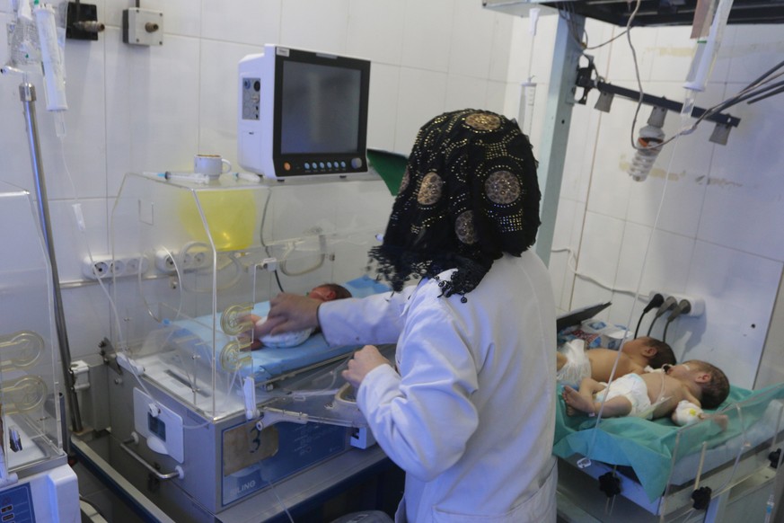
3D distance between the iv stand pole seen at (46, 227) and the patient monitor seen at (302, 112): 2.0 ft.
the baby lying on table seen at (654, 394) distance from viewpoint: 7.7 ft.
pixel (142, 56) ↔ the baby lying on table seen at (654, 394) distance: 5.0 ft.
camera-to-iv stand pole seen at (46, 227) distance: 6.5 ft.
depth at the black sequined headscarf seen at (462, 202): 5.5 ft.
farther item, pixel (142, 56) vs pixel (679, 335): Pixel (679, 335).
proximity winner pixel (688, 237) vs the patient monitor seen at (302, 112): The patient monitor seen at (302, 112).
